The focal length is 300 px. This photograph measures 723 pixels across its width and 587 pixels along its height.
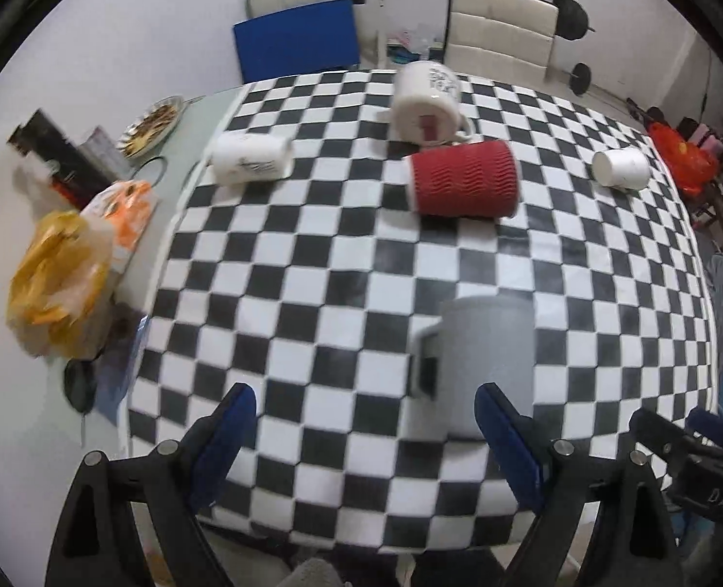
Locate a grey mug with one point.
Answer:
(483, 356)

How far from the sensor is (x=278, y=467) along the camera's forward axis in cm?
23.7

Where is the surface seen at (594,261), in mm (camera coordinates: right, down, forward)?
(279, -41, 279)

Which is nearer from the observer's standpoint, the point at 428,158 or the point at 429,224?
the point at 428,158

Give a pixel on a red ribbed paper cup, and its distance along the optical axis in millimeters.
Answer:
(463, 179), 250 millimeters

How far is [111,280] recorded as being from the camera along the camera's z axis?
1.018 feet

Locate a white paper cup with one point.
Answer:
(621, 167)

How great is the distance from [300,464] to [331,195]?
0.282 meters

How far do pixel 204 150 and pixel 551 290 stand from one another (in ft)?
1.663

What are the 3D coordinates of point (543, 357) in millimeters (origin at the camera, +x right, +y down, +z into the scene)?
(179, 62, 252)

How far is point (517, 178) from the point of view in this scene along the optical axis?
234 mm

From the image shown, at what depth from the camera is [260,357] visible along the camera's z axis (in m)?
0.273

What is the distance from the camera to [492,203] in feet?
0.845

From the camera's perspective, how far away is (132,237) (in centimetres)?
32.3

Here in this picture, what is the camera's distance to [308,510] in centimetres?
22.2

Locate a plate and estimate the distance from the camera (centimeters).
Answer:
(153, 125), 42.0 centimeters

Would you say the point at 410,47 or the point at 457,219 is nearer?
the point at 457,219

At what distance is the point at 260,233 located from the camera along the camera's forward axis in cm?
31.7

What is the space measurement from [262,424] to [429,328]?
0.592 ft

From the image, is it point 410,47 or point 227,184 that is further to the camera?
point 410,47

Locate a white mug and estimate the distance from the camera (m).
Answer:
(427, 104), 0.275 m

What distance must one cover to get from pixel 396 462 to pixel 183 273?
306 millimetres

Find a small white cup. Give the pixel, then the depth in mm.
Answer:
(247, 159), 297 mm
